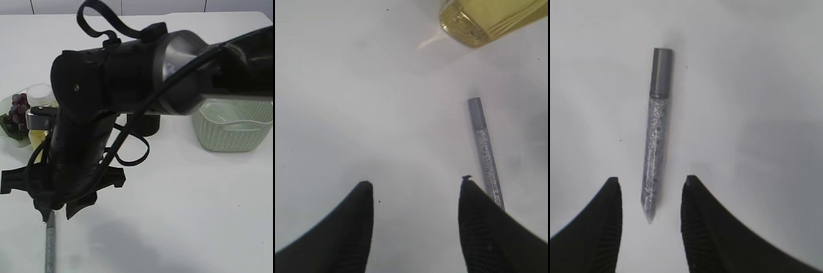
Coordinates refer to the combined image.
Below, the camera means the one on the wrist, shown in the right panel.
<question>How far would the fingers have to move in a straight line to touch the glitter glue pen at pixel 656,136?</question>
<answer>81 millimetres</answer>
